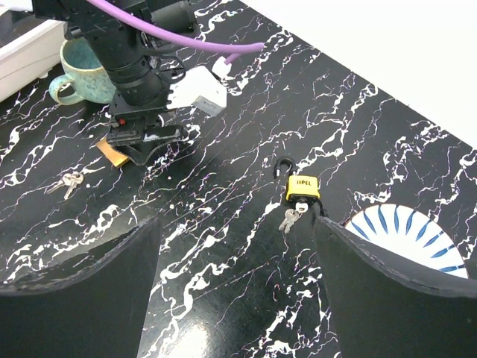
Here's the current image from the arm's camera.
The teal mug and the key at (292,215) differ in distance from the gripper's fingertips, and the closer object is the key.
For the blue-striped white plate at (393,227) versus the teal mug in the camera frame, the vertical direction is down.
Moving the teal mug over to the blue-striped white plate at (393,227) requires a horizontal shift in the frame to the right.
